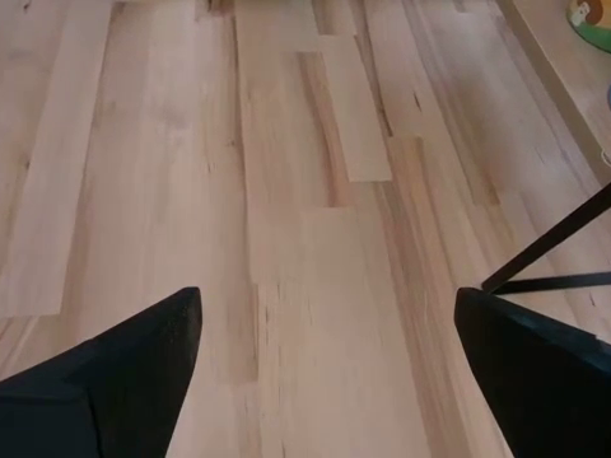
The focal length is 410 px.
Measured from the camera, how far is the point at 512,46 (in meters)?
0.502

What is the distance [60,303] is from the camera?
293 mm

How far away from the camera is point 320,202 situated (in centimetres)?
35.9

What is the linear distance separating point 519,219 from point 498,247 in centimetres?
4.1

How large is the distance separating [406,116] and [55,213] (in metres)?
0.336

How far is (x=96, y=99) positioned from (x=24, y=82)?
74 mm

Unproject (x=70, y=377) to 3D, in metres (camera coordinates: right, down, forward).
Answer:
(-0.035, 0.022, 0.060)

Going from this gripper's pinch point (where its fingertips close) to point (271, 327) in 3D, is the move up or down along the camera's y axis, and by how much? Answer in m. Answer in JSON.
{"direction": "down", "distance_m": 0.053}

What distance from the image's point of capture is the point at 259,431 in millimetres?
267

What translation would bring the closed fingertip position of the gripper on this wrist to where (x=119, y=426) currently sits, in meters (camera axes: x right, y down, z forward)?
(-0.038, 0.012, -0.044)

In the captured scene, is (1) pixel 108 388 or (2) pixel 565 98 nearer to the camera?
(1) pixel 108 388

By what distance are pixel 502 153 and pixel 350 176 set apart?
0.160 m

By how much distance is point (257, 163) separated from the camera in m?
0.373

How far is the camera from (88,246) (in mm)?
316

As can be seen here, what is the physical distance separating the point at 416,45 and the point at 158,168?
1.079ft

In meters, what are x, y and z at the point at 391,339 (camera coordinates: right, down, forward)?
(0.064, 0.082, 0.307)

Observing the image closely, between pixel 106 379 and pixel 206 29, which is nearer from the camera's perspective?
pixel 106 379

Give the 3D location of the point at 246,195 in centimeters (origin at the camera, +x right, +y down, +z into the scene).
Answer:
(-5.1, -2.9, 35.5)

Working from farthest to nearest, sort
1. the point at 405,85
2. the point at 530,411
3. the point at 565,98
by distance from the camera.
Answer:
the point at 405,85
the point at 565,98
the point at 530,411

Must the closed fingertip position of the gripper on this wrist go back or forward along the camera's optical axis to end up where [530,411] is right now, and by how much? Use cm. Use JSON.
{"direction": "back", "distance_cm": 2.9}

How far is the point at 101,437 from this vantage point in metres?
0.060

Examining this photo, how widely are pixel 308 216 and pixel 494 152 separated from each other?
0.675ft

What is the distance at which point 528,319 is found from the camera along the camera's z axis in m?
0.084

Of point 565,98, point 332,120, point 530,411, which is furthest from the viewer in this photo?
point 332,120

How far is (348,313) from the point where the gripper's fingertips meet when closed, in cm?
21.0

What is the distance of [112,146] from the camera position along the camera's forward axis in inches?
14.35

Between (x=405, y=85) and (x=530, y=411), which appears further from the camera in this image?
(x=405, y=85)
